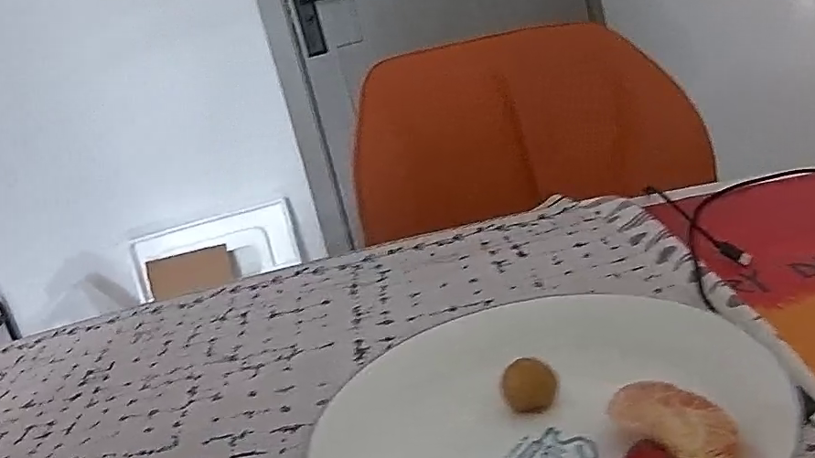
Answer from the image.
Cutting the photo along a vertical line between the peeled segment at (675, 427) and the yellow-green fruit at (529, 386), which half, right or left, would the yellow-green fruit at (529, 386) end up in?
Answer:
left
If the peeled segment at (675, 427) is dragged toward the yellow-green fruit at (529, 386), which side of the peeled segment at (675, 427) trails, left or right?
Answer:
right
